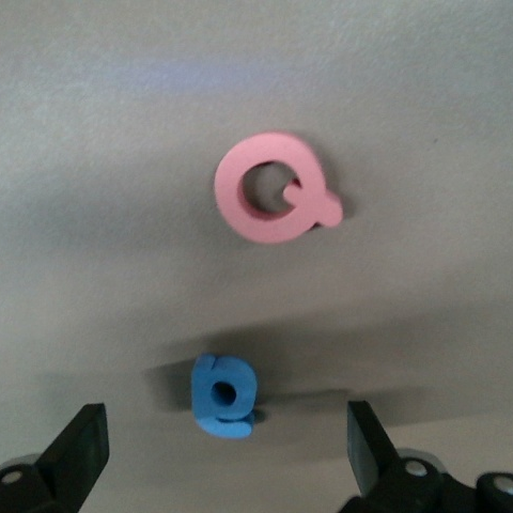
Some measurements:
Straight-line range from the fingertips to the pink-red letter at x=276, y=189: 9.0 centimeters.
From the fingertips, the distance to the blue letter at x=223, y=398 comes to 1.1 centimeters.
